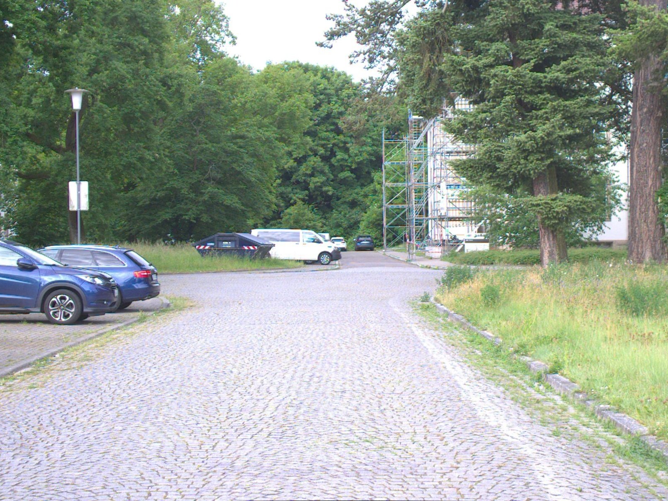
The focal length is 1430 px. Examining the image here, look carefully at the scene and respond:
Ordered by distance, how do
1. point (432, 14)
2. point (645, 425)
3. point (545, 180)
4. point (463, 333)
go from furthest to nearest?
1. point (432, 14)
2. point (545, 180)
3. point (463, 333)
4. point (645, 425)

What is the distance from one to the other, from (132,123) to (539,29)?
44992mm

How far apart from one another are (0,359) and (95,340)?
364 cm

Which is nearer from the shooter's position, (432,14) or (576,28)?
(576,28)

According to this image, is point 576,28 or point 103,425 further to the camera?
point 576,28

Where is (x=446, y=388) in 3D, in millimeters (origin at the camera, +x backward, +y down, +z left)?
(-14502, 1393, -1145)

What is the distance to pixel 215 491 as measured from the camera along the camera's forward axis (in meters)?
8.71

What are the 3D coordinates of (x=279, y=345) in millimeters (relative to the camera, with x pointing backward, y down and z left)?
(-20384, 1345, 780)

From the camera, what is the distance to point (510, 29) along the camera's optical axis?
123 ft

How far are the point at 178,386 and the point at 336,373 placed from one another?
2.12 meters

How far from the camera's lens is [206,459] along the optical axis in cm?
1004

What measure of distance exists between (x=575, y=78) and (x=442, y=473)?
28969mm

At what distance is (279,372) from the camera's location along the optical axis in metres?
16.2

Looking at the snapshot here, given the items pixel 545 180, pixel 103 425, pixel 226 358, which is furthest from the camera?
pixel 545 180

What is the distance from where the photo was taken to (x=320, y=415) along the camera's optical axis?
1230 centimetres

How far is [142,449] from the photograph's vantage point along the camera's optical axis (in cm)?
1060

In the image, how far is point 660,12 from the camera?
3716 centimetres

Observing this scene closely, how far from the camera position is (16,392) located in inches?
607

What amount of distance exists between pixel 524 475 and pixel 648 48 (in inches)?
1039

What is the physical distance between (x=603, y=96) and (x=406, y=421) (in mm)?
26937

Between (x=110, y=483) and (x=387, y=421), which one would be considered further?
(x=387, y=421)

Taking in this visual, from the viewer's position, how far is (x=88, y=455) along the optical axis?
33.8 feet

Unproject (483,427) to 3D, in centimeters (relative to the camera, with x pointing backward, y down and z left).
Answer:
(-1165, 143, -122)
